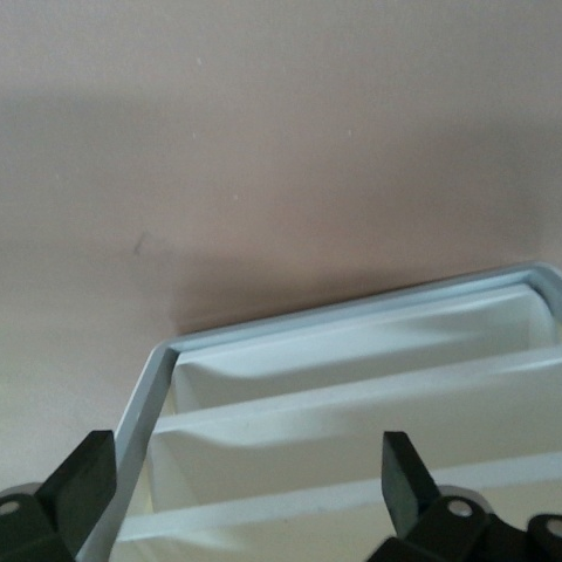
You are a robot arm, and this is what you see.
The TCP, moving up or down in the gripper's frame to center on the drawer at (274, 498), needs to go 0.037 meters down.
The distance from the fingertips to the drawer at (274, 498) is 0.053 meters.
